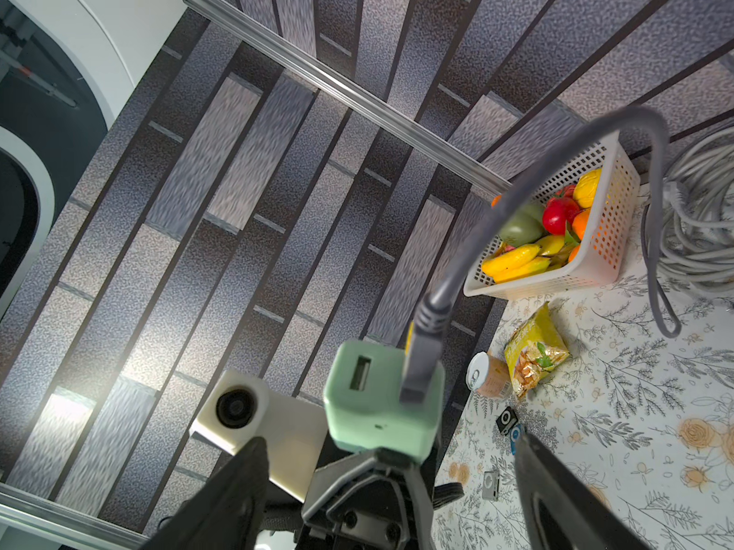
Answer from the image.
how far is the mint-green USB charger at column 370, row 420 in front of gripper along the direction its pointing
[cm]
1 cm
